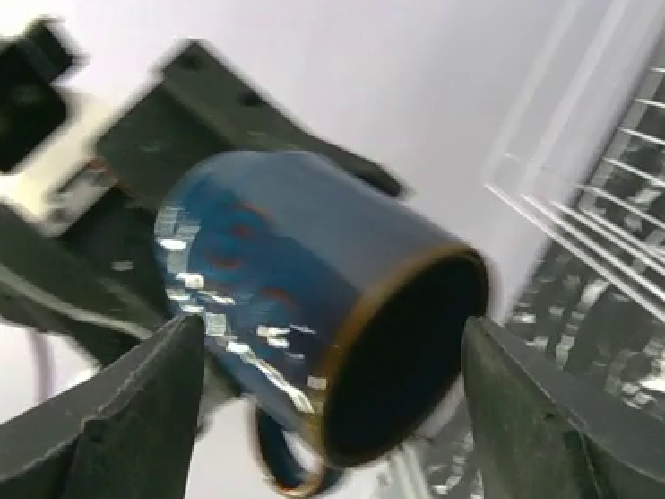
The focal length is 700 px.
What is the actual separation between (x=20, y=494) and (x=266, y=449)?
136 millimetres

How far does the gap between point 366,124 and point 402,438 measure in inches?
23.03

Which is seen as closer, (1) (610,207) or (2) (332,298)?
(2) (332,298)

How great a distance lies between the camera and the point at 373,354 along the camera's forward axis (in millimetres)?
186

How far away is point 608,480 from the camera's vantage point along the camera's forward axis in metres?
0.069

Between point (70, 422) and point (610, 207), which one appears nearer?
point (70, 422)

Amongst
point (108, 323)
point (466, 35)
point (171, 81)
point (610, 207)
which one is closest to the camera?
point (108, 323)

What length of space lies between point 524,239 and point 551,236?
59mm

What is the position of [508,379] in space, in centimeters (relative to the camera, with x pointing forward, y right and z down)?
(10.8, 2.7, 2.0)

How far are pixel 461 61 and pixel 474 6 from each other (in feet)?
0.183

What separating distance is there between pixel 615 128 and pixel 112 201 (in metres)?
0.562

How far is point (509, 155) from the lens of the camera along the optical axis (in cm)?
76.0

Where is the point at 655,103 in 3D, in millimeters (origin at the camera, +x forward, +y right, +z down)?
(638, 297, -135)

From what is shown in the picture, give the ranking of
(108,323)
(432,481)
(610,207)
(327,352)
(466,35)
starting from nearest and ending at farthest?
(327,352) < (108,323) < (610,207) < (466,35) < (432,481)

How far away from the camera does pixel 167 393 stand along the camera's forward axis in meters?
0.115

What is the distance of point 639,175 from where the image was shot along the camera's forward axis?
2.068 feet

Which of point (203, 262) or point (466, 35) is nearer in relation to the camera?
point (203, 262)

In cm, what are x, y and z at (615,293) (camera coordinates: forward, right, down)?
(61.0, 24.8, 3.8)

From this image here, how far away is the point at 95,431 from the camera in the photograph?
3.38 inches

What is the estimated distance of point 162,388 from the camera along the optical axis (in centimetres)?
11.1

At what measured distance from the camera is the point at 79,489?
3.03 inches

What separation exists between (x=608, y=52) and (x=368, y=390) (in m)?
0.659

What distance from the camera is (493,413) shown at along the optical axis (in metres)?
0.118
